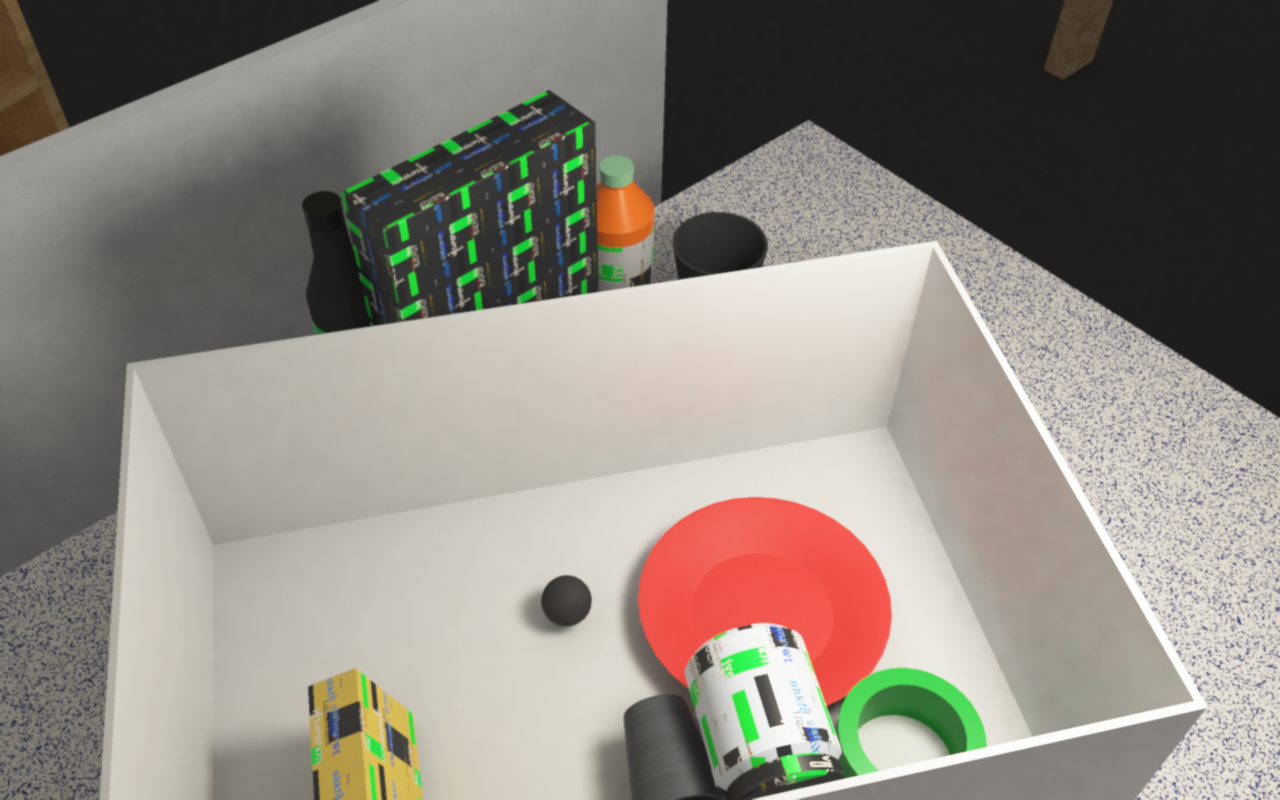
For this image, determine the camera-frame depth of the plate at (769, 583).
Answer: 98.2cm.
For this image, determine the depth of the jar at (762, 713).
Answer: 78.6cm.
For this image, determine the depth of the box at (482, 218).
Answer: 94.3cm.
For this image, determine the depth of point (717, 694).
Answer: 80.8cm.
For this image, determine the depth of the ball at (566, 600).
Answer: 93.1cm.
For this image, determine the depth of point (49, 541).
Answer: 134.7cm.
